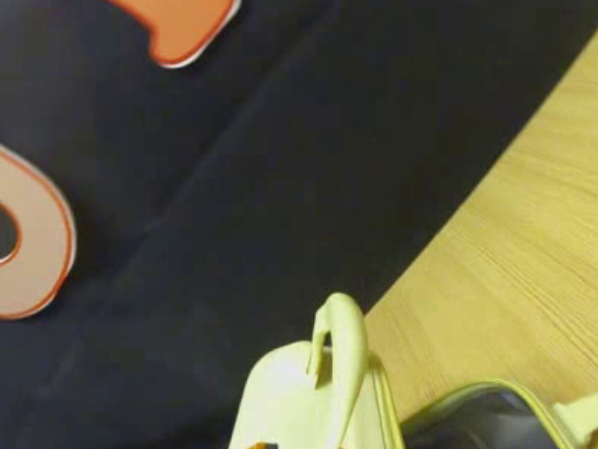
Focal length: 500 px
How far do you reckon pixel [353, 197] is from pixel [58, 248]? The real-world distance between pixel [353, 197] and pixel [58, 248] is approximately 39.2cm.
How far from the camera would you say pixel [58, 248] is? The distance from the camera to pixel [58, 248] comes out to 58.1cm.
I want to know how far pixel [118, 329] is from the camera. The camera is separated from pixel [118, 329] by 64.3cm.
Estimate how far from the lens pixel [179, 359] is. The camera depth at pixel [179, 359] is 67.9cm.
Could you estimate how far pixel [186, 407] is from the camera? The camera depth at pixel [186, 407] is 71.6cm.
